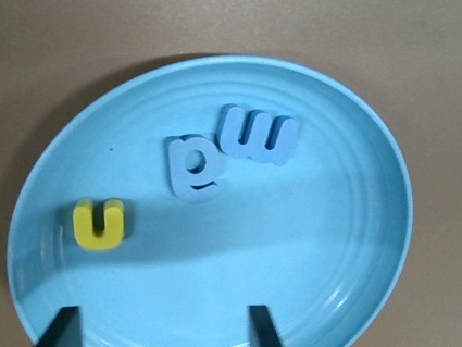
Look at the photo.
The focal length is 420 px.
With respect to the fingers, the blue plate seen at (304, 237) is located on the right.
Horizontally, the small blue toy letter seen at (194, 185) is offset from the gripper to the right.
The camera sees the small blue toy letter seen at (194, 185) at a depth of 0.200 metres.
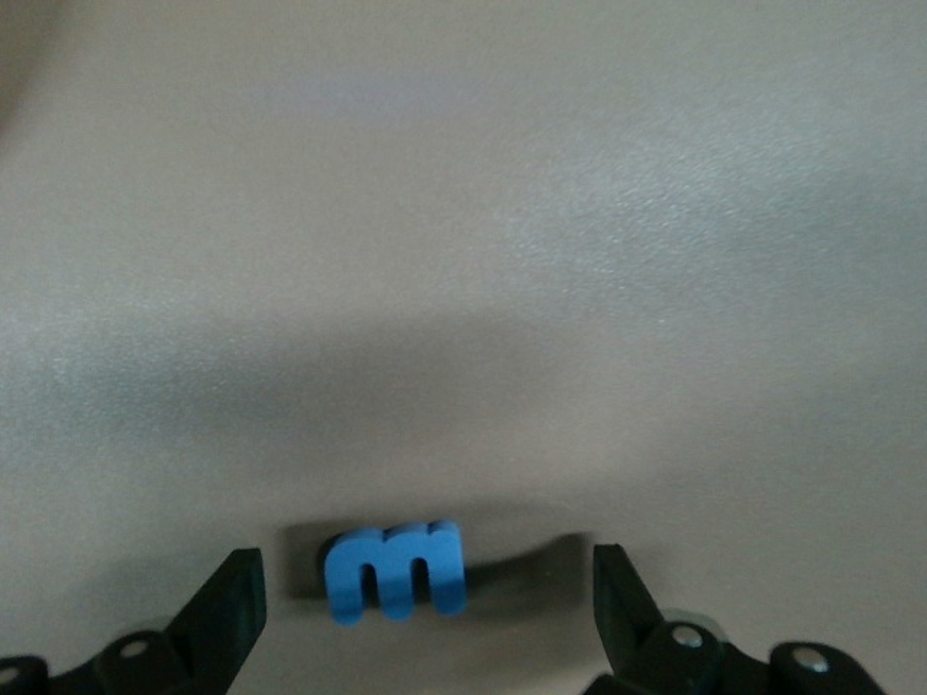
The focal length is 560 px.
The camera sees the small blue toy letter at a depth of 0.150 metres.
